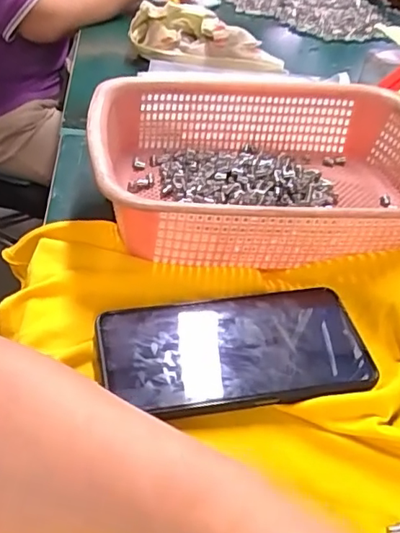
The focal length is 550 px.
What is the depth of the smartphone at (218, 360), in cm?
33.6
